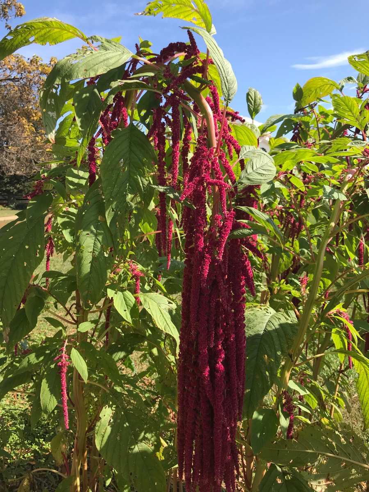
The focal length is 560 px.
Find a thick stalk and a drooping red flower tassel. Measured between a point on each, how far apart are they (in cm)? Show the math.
Thick stalk: at (313, 290), depth ≈ 100.0 cm
Drooping red flower tassel: at (63, 379), depth ≈ 92.7 cm
Offset across the image ≈ 45.2 cm
Depth offset = 100.0 − 92.7 = 7.3 cm
Total distance = √(offset across the image² + depth offset²) = √(45.2² + 7.3²) = 45.8 cm
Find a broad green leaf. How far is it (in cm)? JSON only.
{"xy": [92, 247], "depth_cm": 86.9}
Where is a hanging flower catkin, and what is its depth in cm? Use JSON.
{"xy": [210, 329], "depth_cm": 79.7}
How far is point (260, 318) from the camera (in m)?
1.02
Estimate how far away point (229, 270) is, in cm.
85.0
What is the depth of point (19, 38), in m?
0.84
